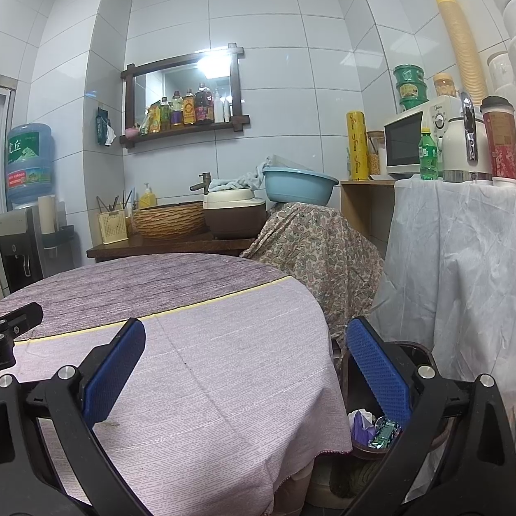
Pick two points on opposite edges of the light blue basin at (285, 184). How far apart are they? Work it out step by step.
Actual size ≈ 29.7 cm
Opposite edges: (265, 183), (332, 189)
Size in pixels = √((332 − 265)² + (189 − 183)²) = 67 px
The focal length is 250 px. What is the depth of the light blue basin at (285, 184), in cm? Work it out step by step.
Distance from the camera = focal length × actual size ÷ size in pixels = 250 × 29.7 ÷ 67 = 110.8 cm
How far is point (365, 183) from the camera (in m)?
1.015
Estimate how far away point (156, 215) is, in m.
1.031
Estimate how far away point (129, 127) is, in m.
1.301
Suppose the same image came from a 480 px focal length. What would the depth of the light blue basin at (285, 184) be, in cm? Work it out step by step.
Distance from the camera = focal length × actual size ÷ size in pixels = 480 × 29.7 ÷ 67 = 212.8 cm
